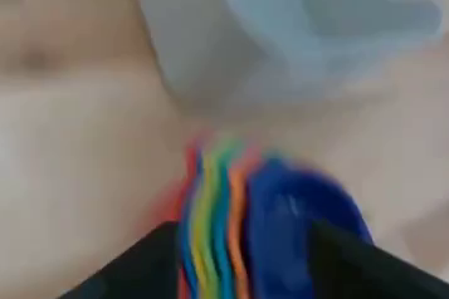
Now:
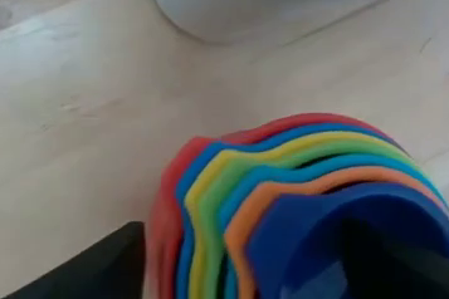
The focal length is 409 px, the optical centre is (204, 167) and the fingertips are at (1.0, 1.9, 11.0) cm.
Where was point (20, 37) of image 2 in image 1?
[77, 81]
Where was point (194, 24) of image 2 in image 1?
[188, 91]
